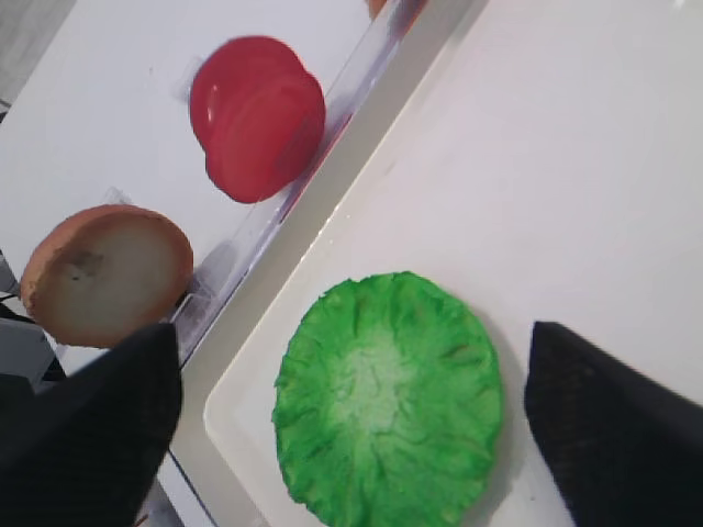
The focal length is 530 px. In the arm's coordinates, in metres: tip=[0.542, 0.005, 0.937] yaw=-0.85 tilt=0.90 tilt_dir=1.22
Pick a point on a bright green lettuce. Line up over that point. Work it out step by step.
Bright green lettuce: pixel (389, 411)
Going straight down, the gripper lands at: (506, 402)
Gap right in the image ~ -0.052 m
Gap up in the image ~ -0.002 m
Image right, in the arm's axes = (cos(yaw), sin(yaw)) = (cos(-0.85), sin(-0.85)) = (0.660, -0.751)
Image up, in the arm's axes = (-sin(yaw), cos(yaw)) = (0.751, 0.660)
Move = gap right * image right + gap up * image up = -0.052 * (0.660, -0.751) + (-0.002) * (0.751, 0.660) = (-0.036, 0.038) m
Goal = tip + move = (0.542, 0.005) + (-0.036, 0.038) = (0.506, 0.043) m
Distance to move = sqrt((-0.036)**2 + 0.038**2) = 0.052 m
Lined up to begin with (within 0.02 m)? 0.052 >= 0.02, so no
